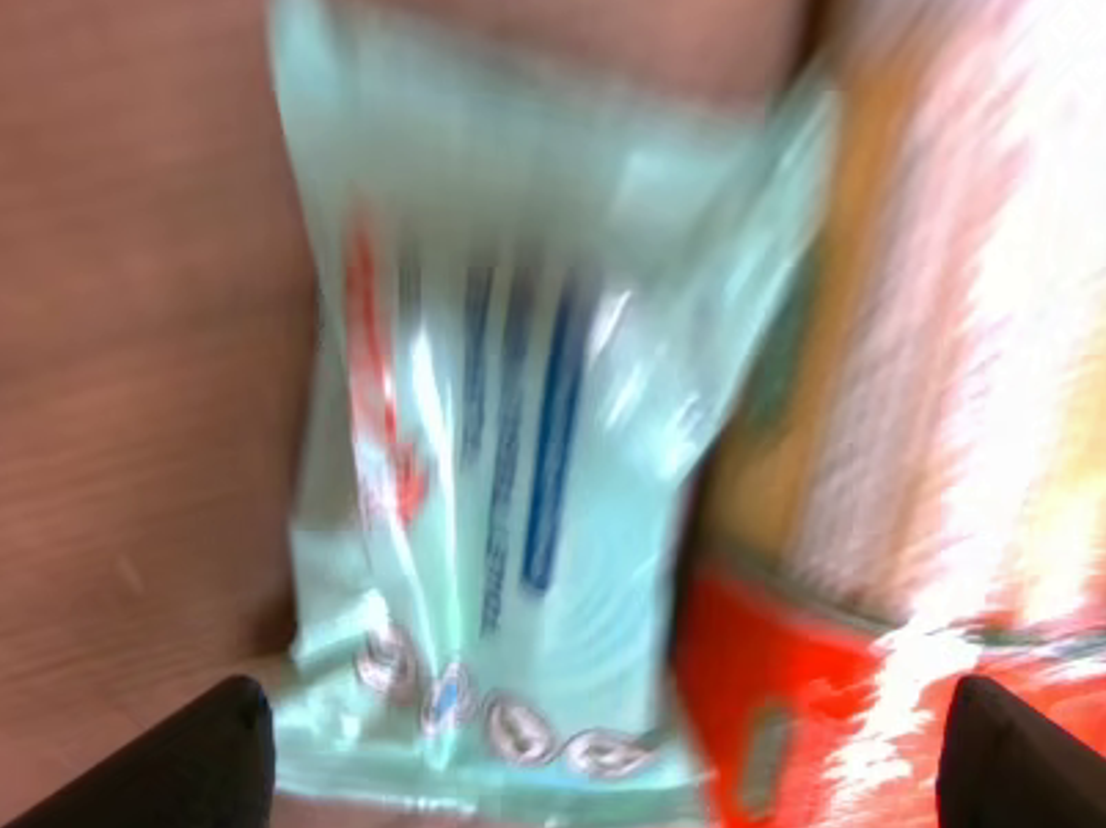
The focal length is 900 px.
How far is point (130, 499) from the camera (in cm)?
14.9
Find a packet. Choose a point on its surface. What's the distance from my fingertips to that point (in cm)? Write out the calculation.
Where the fingertips would meet: pixel (582, 728), depth ≈ 9.5 cm
Packet: pixel (562, 226), depth ≈ 11.9 cm
Forward = object depth − fingertip depth = 11.9 − 9.5 = 2.4 cm
Right of the fingertips ≈ -0.3 cm
Down from the fingertips ≈ -5.8 cm
Straight-line distance = √(forward² + right² + down²) = √(2.4² + (-0.3)² + (-5.8)²) = 6.3 cm
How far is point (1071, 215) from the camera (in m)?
0.112
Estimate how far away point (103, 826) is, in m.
0.065
